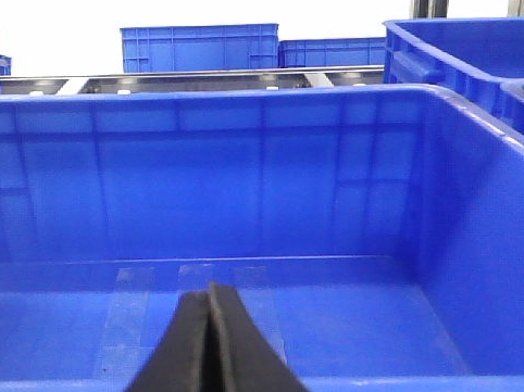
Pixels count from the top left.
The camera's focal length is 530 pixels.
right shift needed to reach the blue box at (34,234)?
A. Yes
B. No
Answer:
B.
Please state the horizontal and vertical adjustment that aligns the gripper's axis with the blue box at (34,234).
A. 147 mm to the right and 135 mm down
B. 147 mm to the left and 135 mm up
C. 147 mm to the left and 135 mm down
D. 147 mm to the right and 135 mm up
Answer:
C.
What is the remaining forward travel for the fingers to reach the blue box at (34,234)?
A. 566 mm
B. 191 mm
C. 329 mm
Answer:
C.
